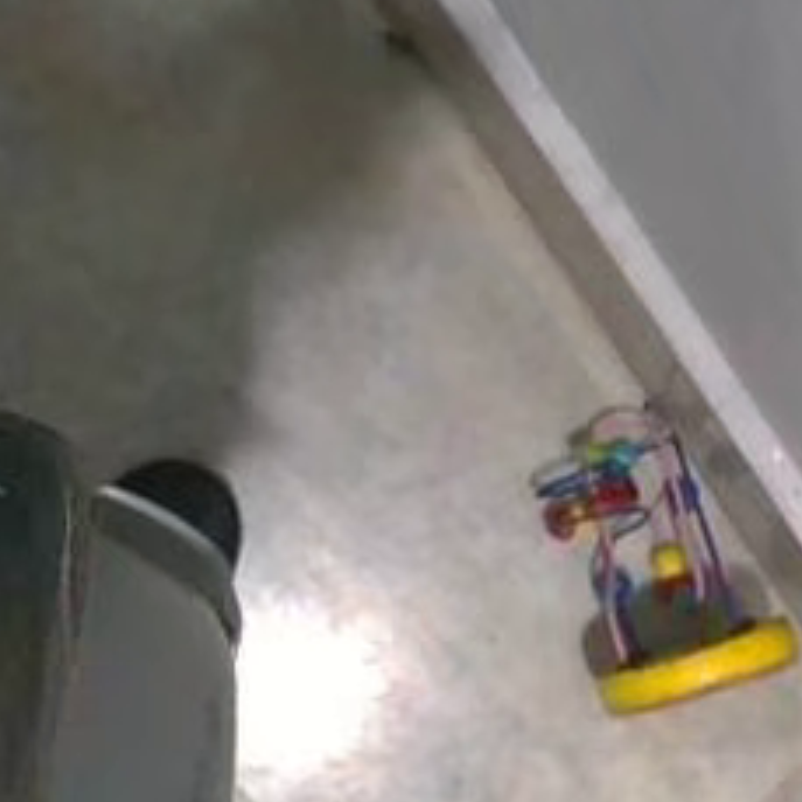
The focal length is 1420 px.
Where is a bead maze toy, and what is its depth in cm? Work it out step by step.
Position in the image: (670, 639)
Endpoints: (597, 419), (710, 691)
Apparent span = √((710 − 597)² + (691 − 419)²) = 295 px
True span ≈ 13.1 cm
Distance = focal length × true span / apparent span = 1420 × 13.1 / 295 = 63.1 cm
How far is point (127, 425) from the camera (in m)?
0.638
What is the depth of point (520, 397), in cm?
63.6
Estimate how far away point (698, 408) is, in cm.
56.5
